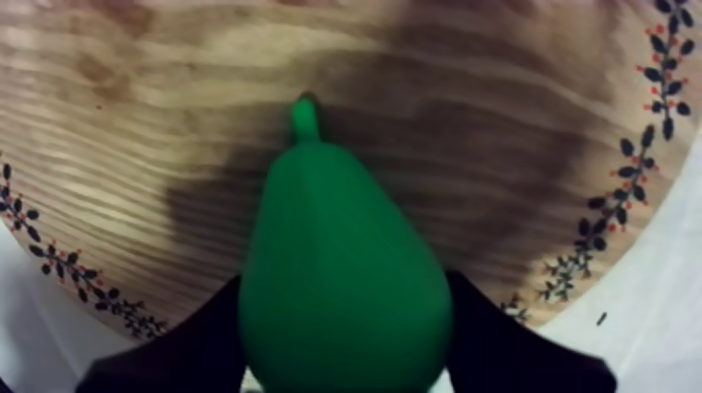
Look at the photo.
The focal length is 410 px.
> how far between the board located at (126, 136) and the point at (236, 260)
6.0 cm.
> Give me the depth of the point at (426, 85).
11.6 cm.
